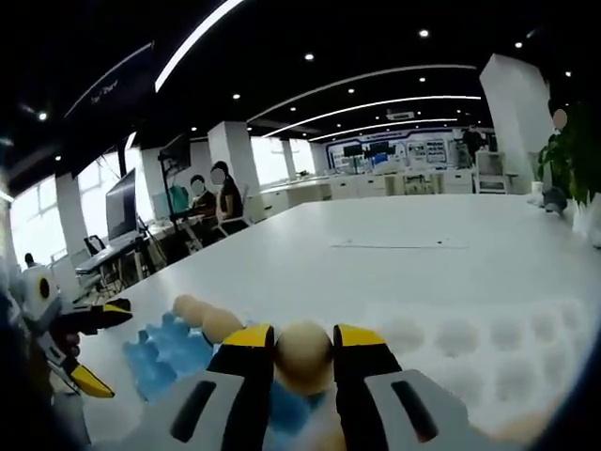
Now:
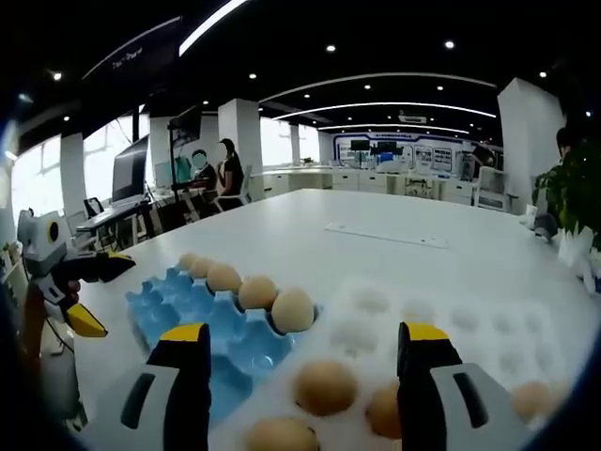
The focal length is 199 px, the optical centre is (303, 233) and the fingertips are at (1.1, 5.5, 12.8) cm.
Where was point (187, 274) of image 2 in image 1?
[183, 321]
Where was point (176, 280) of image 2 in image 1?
[172, 328]
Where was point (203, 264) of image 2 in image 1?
[196, 310]
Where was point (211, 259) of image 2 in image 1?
[207, 303]
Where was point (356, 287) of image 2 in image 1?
[377, 317]
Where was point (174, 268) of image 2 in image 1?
[170, 313]
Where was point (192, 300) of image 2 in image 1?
[189, 352]
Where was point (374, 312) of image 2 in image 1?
[412, 346]
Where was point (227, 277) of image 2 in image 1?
[225, 324]
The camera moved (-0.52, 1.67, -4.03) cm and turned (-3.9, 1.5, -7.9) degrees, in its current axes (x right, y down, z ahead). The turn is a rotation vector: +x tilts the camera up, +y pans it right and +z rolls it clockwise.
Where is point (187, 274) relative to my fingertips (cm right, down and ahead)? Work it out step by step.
Match in image 1: (183, 321)
Lens distortion: too large to triangulate
Depth ≈ 23.5 cm
Right of the camera ≈ -15.9 cm
Down from the camera ≈ 5.7 cm
From the fingertips = (right, down, depth) − fingertips = (-15.9, 5.7, 23.5) − (1.1, 5.5, 12.8) = (-17.0, 0.2, 10.7) cm
Is that point where the fingertips would close? no
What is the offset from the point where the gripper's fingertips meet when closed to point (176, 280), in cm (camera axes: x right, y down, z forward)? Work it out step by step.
Match in image 1: (172, 328)
Lens distortion: too large to triangulate
Depth ≈ 22.8 cm
Right of the camera ≈ -17.6 cm
Down from the camera ≈ 6.5 cm
From the fingertips = (right, down, depth) − fingertips = (-17.6, 6.5, 22.8) − (1.1, 5.5, 12.8) = (-18.7, 1.0, 10.0) cm
Is that point where the fingertips would close? no
